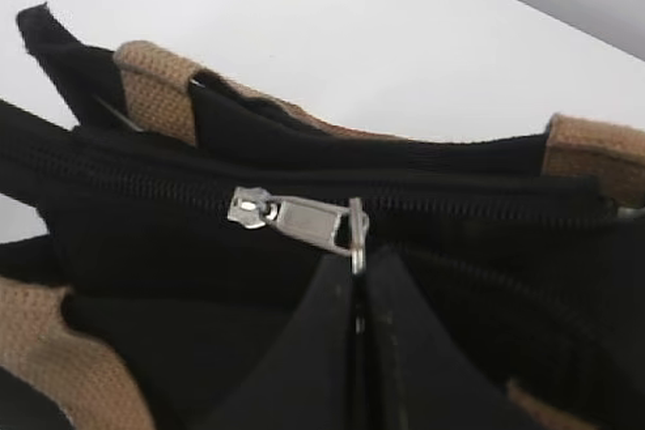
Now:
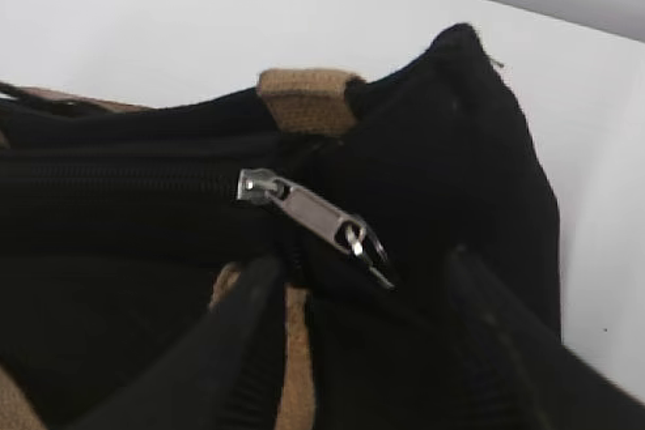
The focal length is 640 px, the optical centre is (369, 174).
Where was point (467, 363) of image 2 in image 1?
on the gripper
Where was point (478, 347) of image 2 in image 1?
on the gripper
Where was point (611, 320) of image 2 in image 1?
out of view
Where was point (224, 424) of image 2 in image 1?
on the gripper
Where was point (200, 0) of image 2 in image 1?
out of view
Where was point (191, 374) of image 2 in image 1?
on the gripper
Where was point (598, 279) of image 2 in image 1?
out of view
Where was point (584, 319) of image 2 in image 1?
out of view
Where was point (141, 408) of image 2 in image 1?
on the gripper
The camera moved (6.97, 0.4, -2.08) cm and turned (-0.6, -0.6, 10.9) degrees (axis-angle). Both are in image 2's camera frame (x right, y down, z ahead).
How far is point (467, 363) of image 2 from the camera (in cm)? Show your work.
Same point in image 1: it moves with the camera, so can't triangulate
Depth ≈ 9.8 cm
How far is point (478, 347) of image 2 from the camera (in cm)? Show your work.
Same point in image 1: it moves with the camera, so can't triangulate
Depth ≈ 9.1 cm
